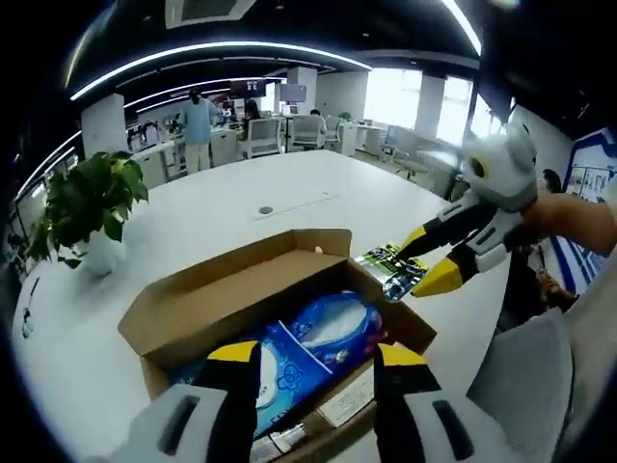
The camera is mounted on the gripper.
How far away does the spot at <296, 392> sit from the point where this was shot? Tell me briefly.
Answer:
From where the picture was taken, the spot at <296, 392> is about 17.2 cm away.
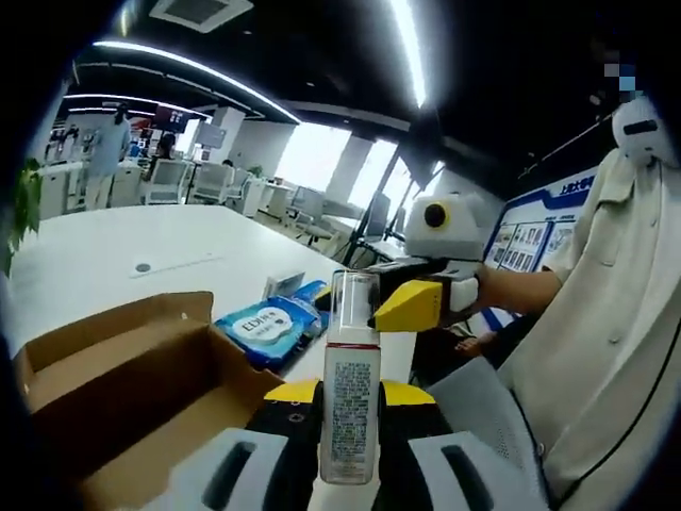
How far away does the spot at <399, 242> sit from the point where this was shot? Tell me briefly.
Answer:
From where the picture was taken, the spot at <399, 242> is about 187.4 cm away.
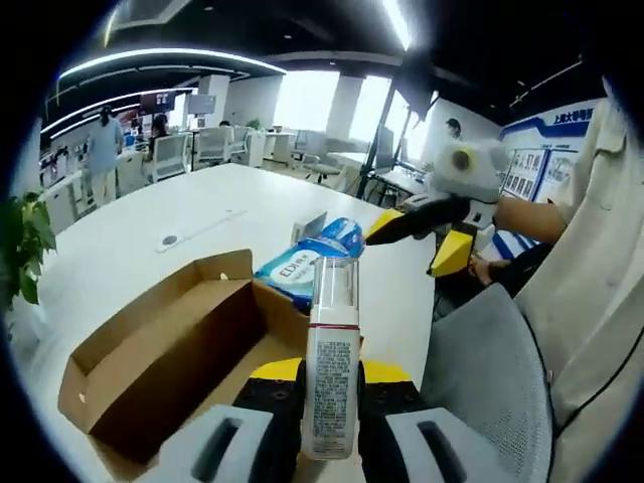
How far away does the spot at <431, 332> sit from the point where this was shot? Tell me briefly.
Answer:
From where the picture was taken, the spot at <431, 332> is about 37.4 cm away.
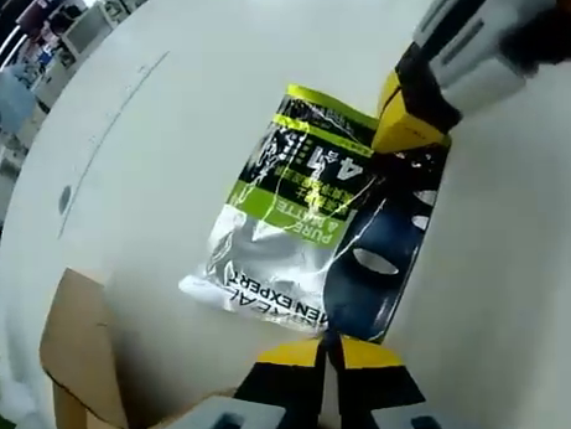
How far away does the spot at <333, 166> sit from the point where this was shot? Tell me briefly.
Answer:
From where the picture was taken, the spot at <333, 166> is about 15.6 cm away.
